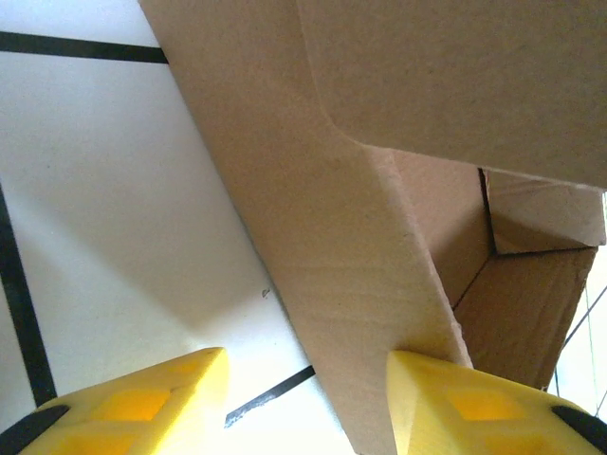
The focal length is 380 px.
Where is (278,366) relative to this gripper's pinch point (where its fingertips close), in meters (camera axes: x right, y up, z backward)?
(-0.009, -0.008, -0.023)

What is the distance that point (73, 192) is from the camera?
82 millimetres

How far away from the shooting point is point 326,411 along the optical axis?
129 millimetres

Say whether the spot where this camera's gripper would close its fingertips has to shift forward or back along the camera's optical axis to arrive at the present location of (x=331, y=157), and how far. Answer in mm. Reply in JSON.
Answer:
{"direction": "back", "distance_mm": 19}

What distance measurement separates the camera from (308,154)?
3.07 inches

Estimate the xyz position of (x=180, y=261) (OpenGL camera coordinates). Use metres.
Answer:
(-0.031, -0.008, -0.097)

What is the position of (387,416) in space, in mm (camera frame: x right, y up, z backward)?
(25, -55, -110)

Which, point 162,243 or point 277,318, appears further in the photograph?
point 277,318

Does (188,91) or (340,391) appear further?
(340,391)

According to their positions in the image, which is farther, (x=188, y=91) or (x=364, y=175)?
(x=188, y=91)

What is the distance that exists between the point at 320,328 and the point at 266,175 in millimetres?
48

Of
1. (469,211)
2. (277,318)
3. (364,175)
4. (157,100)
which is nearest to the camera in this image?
(364,175)

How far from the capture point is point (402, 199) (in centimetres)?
7.1

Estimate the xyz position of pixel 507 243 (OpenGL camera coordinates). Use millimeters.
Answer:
(117, -8, -211)

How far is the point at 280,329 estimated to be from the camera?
11.7 centimetres

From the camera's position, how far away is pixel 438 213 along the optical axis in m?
0.175

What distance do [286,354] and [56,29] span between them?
10.3 cm

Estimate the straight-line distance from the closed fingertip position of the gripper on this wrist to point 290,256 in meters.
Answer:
0.028

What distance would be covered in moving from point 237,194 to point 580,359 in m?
0.363

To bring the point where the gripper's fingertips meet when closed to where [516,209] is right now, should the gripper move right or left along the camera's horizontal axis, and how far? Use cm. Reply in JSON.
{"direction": "right", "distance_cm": 11.6}

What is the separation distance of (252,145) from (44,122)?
0.145 feet

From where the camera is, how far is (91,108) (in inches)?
3.33

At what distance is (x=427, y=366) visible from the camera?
0.259ft

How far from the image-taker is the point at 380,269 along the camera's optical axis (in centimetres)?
8.1

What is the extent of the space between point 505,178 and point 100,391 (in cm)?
20.6

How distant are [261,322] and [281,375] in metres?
0.019

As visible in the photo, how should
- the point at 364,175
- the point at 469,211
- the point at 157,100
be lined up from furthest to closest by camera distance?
1. the point at 469,211
2. the point at 157,100
3. the point at 364,175
